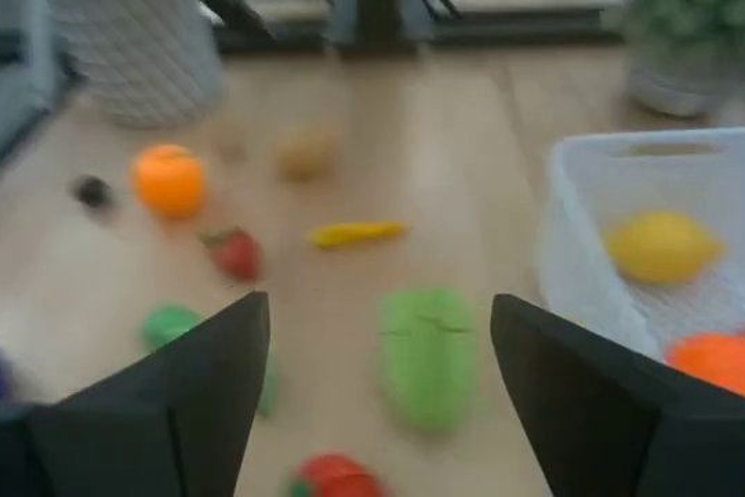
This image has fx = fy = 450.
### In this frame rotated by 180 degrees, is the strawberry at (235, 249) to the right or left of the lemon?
right

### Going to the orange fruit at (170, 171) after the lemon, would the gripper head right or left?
left

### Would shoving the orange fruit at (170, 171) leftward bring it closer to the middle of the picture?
no

